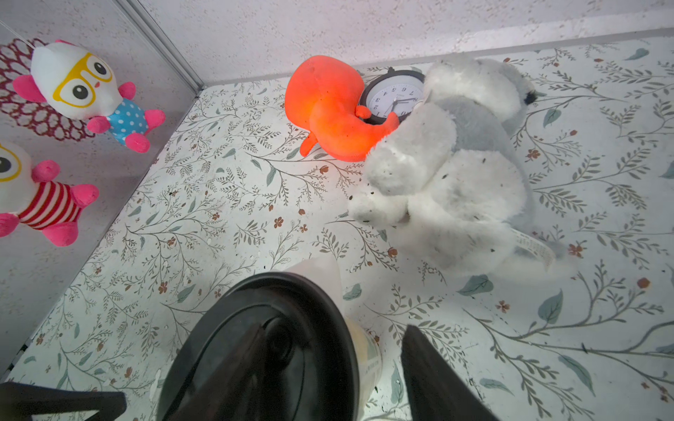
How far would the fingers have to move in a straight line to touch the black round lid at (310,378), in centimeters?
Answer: 1.7 centimeters
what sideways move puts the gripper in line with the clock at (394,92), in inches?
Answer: 3.6 inches right
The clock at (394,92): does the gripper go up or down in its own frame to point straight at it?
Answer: up
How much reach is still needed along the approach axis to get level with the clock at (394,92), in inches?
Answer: 13.6 inches
